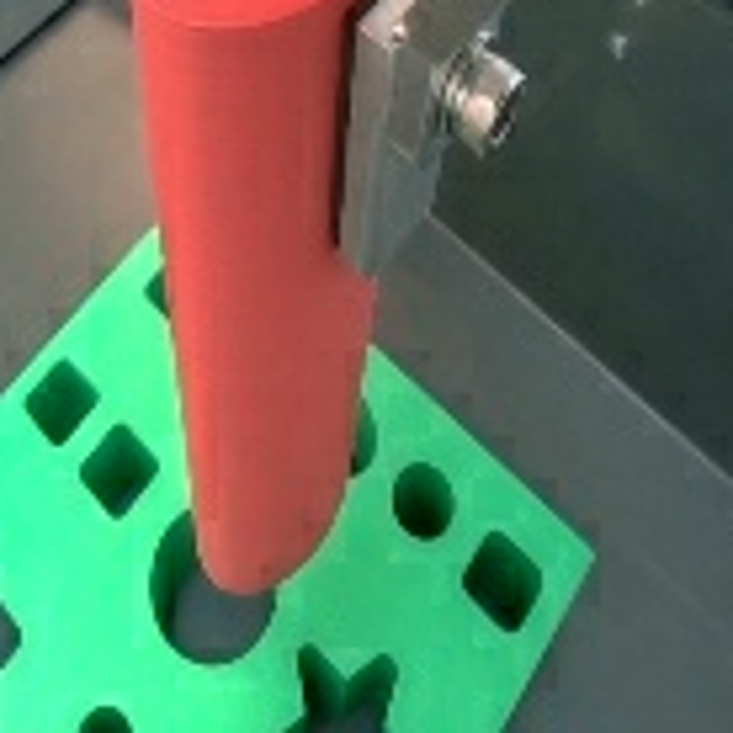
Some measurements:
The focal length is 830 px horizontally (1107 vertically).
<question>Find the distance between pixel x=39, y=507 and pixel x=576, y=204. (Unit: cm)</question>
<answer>27.6</answer>
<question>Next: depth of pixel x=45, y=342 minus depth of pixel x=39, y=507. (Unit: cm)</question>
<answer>8.7</answer>
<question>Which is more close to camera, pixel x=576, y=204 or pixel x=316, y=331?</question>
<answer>pixel x=316, y=331</answer>
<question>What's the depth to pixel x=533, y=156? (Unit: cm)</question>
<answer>42.9</answer>
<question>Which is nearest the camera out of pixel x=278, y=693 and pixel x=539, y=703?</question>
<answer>pixel x=278, y=693</answer>
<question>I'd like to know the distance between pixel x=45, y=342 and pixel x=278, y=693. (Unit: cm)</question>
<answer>20.2</answer>
